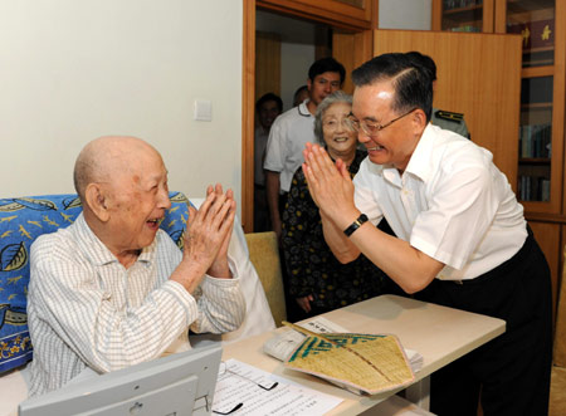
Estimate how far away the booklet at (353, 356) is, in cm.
110.4
